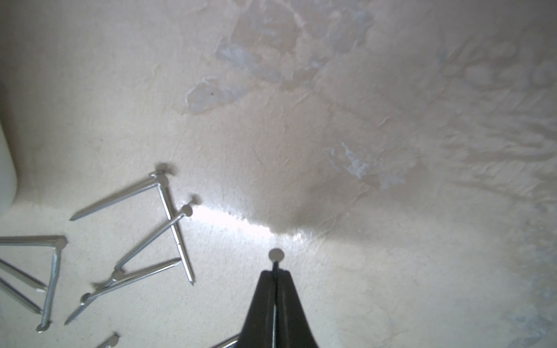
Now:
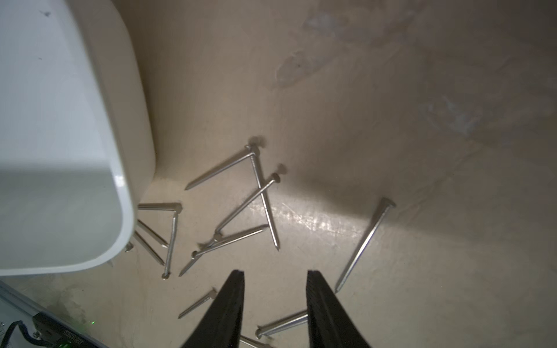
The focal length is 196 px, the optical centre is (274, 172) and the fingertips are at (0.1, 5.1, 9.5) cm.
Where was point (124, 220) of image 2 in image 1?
out of view
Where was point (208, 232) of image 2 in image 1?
[106, 269]
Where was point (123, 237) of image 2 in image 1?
out of view
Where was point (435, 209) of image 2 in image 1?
[337, 239]
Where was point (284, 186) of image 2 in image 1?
[198, 217]
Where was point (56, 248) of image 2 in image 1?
out of view
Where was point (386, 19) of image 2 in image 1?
[296, 66]
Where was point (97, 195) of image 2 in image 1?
out of view
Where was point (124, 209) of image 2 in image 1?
out of view
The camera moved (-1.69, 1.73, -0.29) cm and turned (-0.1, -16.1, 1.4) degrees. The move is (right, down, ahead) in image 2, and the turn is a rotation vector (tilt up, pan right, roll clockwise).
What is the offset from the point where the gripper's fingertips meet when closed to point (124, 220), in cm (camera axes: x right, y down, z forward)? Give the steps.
In image 1: out of view, so can't triangulate
Estimated depth ≈ 10.4 cm
Right of the camera ≈ -8.0 cm
Down from the camera ≈ 2.4 cm
From the fingertips = (right, down, depth) − fingertips = (-8.0, 2.4, 10.4) − (0.1, 5.1, 9.5) = (-8.1, -2.7, 0.9) cm
Between the fingers? no
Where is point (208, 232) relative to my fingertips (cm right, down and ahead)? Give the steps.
In image 1: (106, 269)
Lens distortion: small
With the camera's turn undone = (106, 269) rotated by (0.1, 16.1, -1.4) degrees = (187, 255)
Parallax in y = 255 − 232 = 23 px
Pixels from centre = 255 − 172 = 83 px
Depth = (focal length × move down − pixels from centre × move ahead) ÷ parallax = (196 × 1.73 − 83 × (-0.29)) ÷ 23 = (339.08 − (-24.07)) ÷ 23 = 363.15 ÷ 23 = 15.8 cm
Right of the camera ≈ -5.4 cm
Down from the camera ≈ 4.5 cm
From the fingertips = (right, down, depth) − fingertips = (-5.4, 4.5, 15.8) − (0.1, 5.1, 9.5) = (-5.5, -0.6, 6.3) cm
Between the fingers? no
